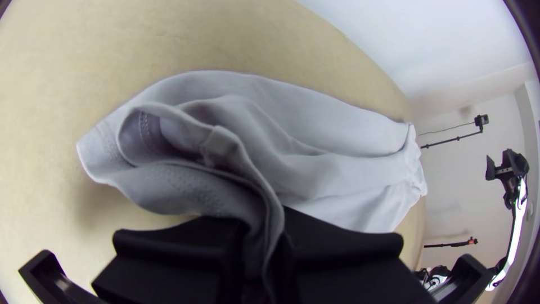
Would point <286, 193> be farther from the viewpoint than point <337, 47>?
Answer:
No
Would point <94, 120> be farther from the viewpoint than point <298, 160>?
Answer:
No
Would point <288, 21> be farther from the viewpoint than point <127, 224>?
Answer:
Yes
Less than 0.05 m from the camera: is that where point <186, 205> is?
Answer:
No
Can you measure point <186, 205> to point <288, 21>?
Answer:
~0.213 m
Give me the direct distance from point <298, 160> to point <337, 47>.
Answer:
~0.216 m
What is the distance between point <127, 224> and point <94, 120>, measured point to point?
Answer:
~0.057 m
